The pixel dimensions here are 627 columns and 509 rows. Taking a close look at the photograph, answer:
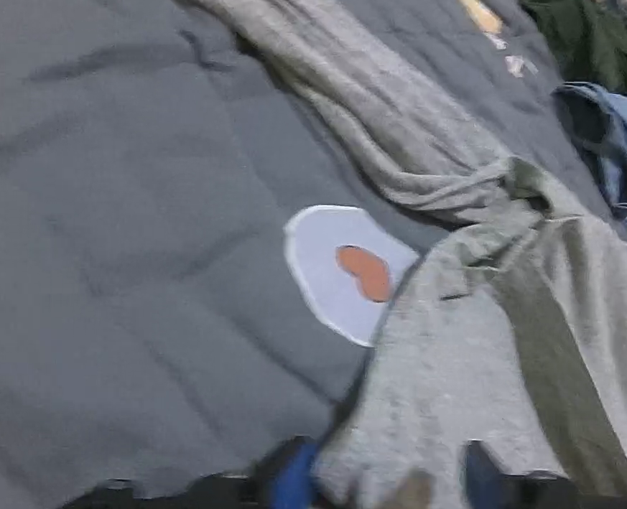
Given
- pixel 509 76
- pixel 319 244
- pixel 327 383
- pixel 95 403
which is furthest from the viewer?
pixel 509 76

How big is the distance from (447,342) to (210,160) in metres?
0.118

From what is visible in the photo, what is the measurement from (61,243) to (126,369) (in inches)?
1.65

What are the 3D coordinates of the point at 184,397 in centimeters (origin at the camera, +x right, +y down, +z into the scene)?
(-3.7, 3.9, 14.6)

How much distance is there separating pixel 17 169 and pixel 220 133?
0.269 ft

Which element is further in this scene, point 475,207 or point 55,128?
point 475,207

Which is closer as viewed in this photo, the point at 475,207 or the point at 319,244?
the point at 319,244

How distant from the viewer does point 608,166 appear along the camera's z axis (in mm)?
452

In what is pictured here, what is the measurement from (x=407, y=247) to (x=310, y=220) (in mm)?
53

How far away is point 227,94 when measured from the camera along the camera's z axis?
21.8 cm

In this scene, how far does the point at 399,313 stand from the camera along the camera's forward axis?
208mm

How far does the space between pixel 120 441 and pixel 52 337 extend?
3.3 cm

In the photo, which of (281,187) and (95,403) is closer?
(95,403)

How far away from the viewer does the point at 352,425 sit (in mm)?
167

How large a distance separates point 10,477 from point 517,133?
0.395m

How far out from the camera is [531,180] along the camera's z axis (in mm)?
273

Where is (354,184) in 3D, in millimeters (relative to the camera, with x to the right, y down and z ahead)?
(18, -32, 239)

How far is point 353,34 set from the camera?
0.926 feet

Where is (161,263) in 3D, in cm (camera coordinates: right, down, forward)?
(-4.7, 0.2, 16.4)

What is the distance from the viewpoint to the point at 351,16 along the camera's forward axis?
306 mm

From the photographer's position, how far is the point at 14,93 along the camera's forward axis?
0.157 meters

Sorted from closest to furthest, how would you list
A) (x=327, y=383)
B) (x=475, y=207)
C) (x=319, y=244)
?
(x=327, y=383) < (x=319, y=244) < (x=475, y=207)

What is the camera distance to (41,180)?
151 mm
